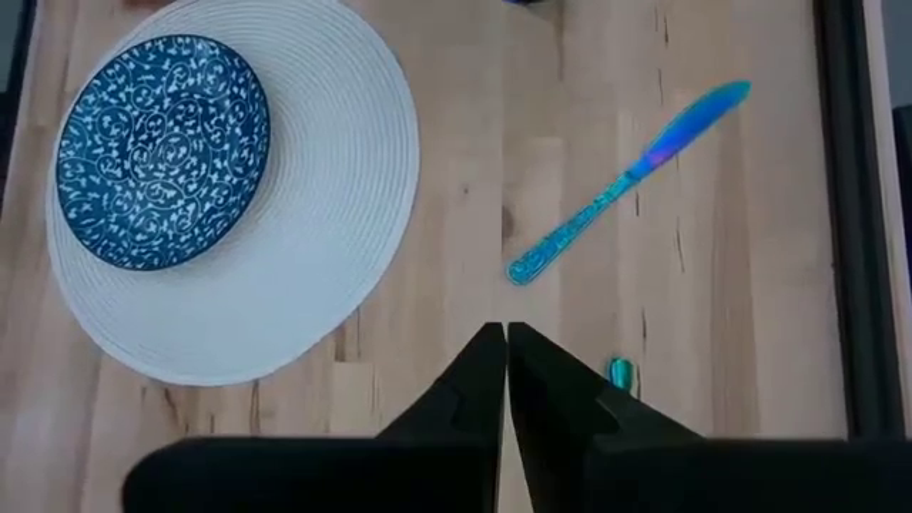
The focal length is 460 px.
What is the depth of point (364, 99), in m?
0.40
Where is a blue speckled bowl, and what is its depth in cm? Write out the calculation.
Location: (163, 151)
Opposite edges: (108, 261), (217, 43)
Span in pixels = sqrt((217 - 108)^2 + (261 - 43)^2) = 244 px
Actual span: about 21.3 cm
Depth = focal length * actual span / span in pixels = 460 * 21.3 / 244 = 40.2 cm
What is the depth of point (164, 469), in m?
0.03
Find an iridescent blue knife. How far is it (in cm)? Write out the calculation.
Location: (701, 114)
Opposite edges: (511, 278), (742, 81)
Span in pixels = sqrt((742 - 511)^2 + (278 - 81)^2) = 304 px
Actual span: about 22.6 cm
Depth = focal length * actual span / span in pixels = 460 * 22.6 / 304 = 34.2 cm
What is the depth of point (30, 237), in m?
0.44
